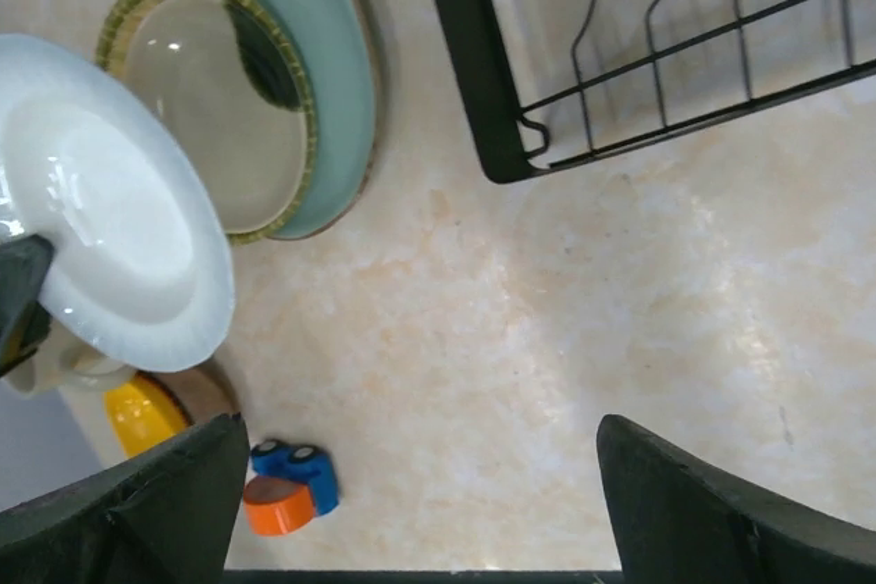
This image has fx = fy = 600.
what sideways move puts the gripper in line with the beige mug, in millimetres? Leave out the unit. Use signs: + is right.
-293
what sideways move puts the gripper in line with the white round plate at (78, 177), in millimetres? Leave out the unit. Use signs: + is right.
-186
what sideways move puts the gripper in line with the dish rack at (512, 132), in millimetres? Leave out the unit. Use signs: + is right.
44
